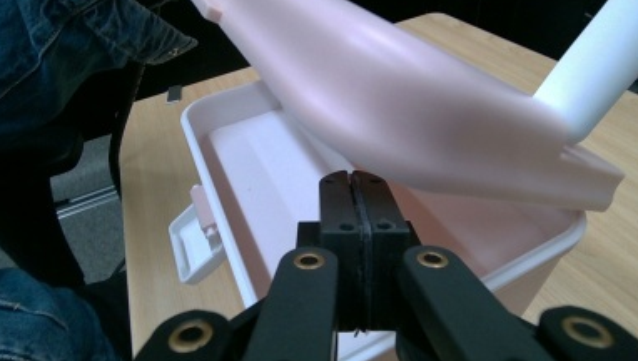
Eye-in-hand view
1. What's the distance to the spot at pixel 201,351 from the camera position?
50 millimeters.
2. Range to the white latch?
208 millimeters.
